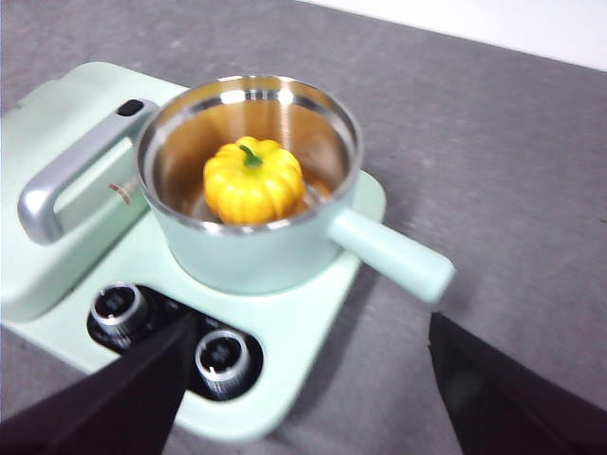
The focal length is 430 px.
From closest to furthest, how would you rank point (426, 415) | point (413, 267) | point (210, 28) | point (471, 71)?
point (413, 267), point (426, 415), point (471, 71), point (210, 28)

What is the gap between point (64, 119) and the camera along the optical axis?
1.285 feet

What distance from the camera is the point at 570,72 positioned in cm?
60.0

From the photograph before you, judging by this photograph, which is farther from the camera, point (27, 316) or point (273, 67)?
point (273, 67)

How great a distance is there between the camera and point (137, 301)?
0.293 meters

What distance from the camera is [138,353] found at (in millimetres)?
98

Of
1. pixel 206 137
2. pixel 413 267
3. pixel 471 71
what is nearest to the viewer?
pixel 413 267

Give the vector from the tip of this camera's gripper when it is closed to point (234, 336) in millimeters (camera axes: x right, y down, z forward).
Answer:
(-51, 43, 157)

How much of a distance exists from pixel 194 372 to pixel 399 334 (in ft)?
0.566

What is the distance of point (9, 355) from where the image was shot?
1.132 ft

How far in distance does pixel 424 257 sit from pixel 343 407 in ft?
0.466

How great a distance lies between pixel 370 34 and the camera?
0.658 meters

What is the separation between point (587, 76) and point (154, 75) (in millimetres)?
599

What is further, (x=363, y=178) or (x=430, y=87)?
(x=430, y=87)

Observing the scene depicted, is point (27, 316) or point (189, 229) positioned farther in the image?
point (27, 316)

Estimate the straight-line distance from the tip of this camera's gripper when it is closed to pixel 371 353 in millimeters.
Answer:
247

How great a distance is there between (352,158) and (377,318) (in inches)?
5.95

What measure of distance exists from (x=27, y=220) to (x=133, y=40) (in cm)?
45.3

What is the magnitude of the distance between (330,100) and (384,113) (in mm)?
240

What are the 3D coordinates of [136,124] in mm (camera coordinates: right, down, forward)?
(-137, -80, 338)

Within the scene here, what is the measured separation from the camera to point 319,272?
0.329 metres

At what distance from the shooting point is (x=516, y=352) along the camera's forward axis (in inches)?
13.98

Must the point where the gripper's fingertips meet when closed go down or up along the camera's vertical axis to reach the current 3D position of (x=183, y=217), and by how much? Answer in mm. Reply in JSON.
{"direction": "up", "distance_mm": 35}

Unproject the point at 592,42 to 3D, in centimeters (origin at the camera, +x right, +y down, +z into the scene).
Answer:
(38.6, -25.3, 58.6)

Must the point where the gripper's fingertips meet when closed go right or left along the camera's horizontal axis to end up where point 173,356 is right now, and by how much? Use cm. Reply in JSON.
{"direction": "left", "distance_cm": 3.5}

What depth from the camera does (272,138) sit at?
36.4cm

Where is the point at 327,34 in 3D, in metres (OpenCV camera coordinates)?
(0.025, -0.293, 0.657)
